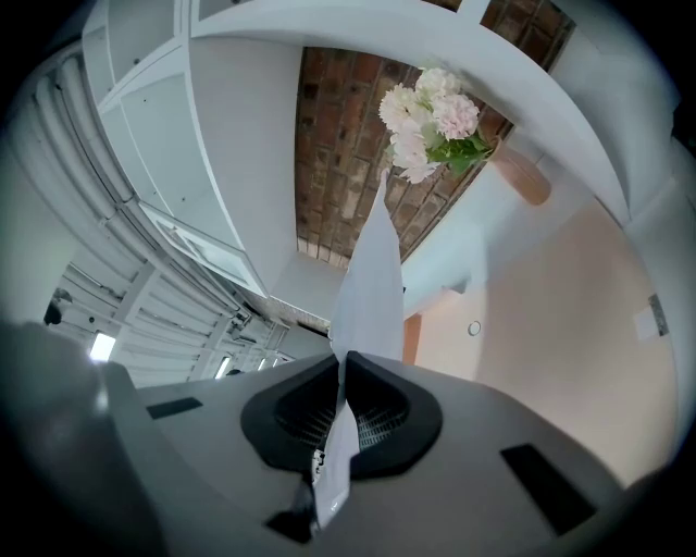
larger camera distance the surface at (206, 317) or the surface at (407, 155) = The surface at (206, 317).
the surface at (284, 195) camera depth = 43.5 centimetres.
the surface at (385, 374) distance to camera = 7.8 centimetres.
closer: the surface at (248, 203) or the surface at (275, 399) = The surface at (275, 399).
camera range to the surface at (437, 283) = 45.2 centimetres.
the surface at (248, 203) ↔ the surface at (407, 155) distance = 31.8 centimetres.
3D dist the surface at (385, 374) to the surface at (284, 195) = 50.1 centimetres.
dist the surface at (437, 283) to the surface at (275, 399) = 49.1 centimetres.
